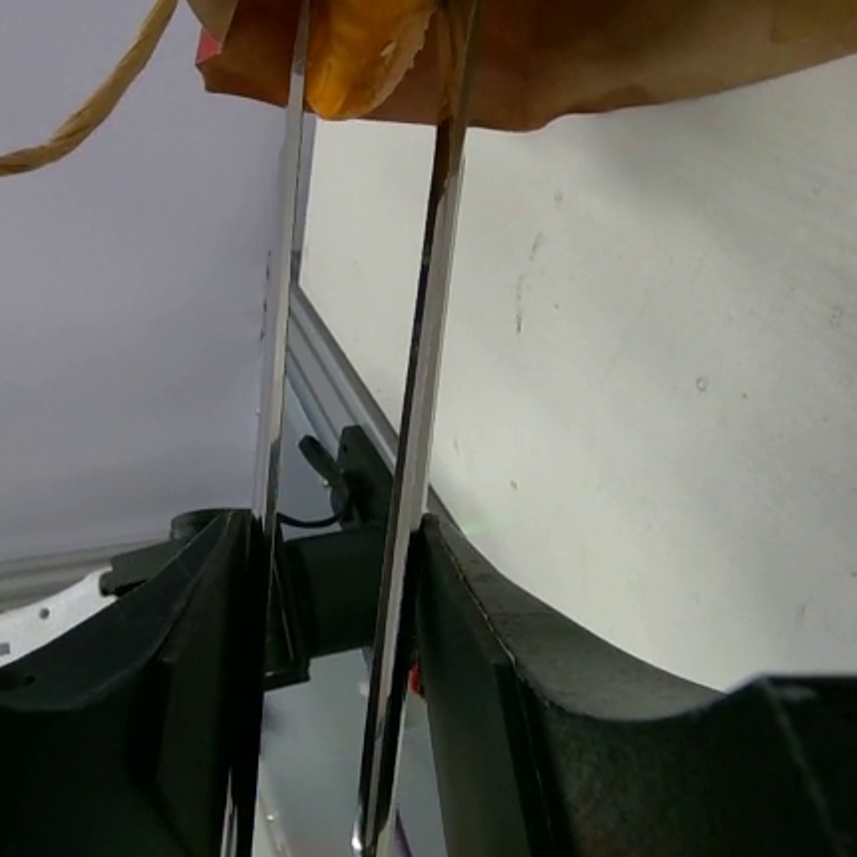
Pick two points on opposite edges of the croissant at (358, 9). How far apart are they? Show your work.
Real span: about 2.1 cm
Edge pixels: (311, 3), (429, 18)
Span in the image = sqrt((429 - 311)^2 + (18 - 3)^2) = 119 px
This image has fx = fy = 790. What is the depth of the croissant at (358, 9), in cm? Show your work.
Distance = focal length * real span / span in the image = 790 * 2.1 / 119 = 13.9 cm
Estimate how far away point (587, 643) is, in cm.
8.3
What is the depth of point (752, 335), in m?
0.215
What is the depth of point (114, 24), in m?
0.487
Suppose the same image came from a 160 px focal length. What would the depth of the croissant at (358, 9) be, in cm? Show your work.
Distance = focal length * real span / span in the image = 160 * 2.1 / 119 = 2.8 cm
